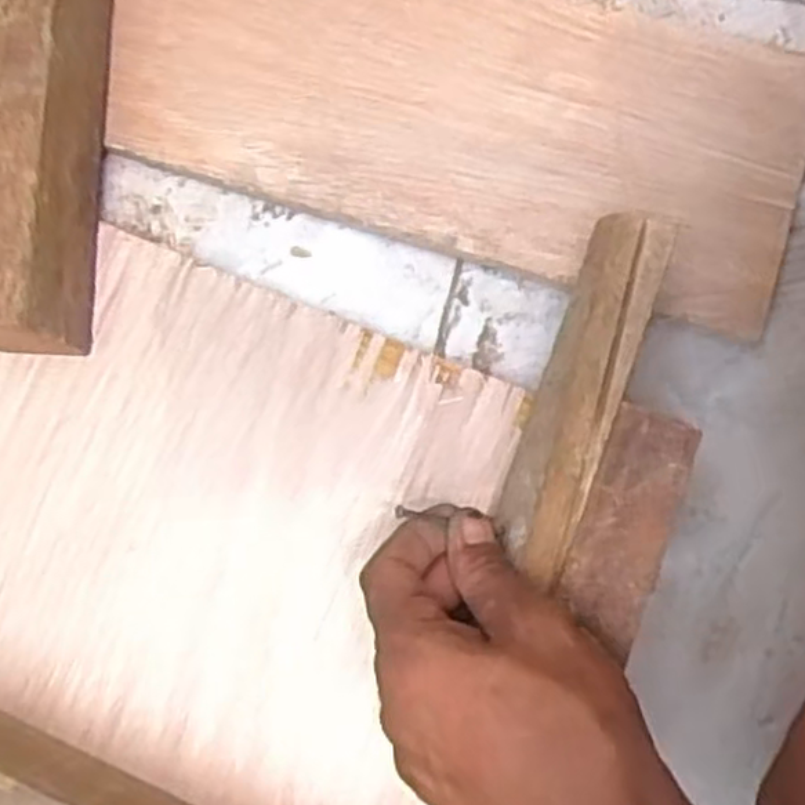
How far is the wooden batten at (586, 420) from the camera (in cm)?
40.1
